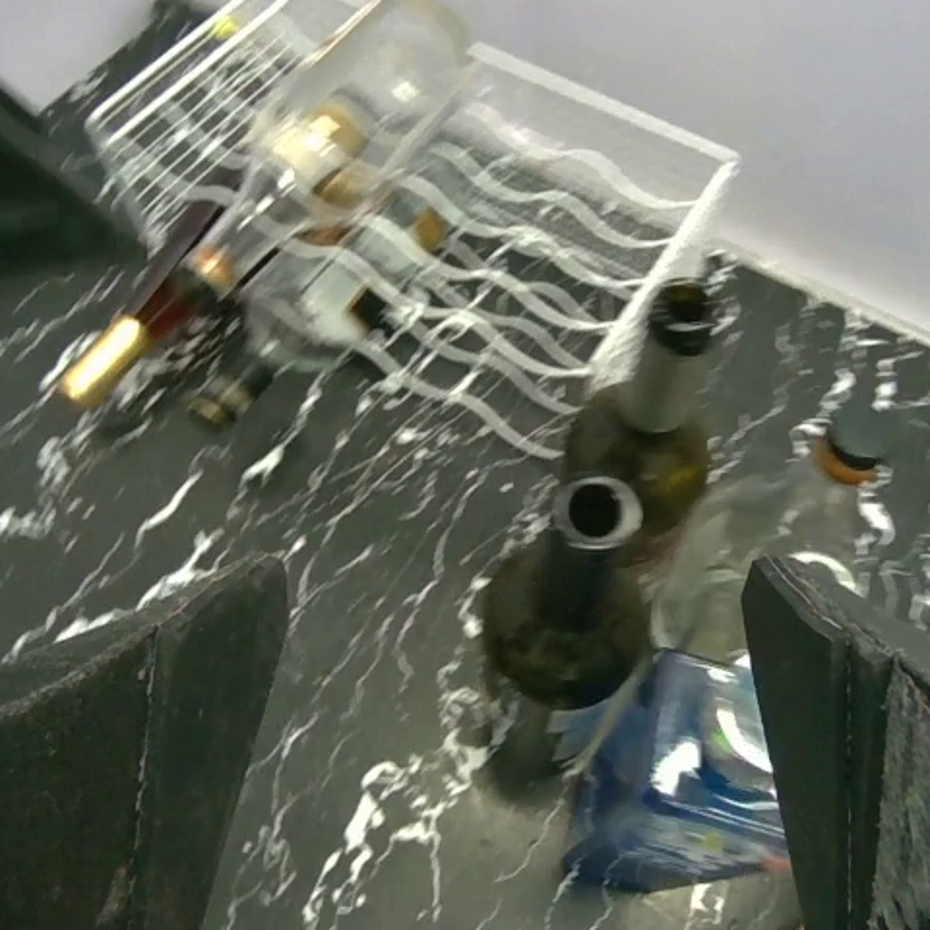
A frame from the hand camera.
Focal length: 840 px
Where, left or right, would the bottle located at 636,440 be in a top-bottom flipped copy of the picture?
Right
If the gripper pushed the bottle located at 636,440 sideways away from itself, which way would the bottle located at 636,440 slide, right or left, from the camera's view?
Right
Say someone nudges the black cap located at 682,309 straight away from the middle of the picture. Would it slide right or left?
Right
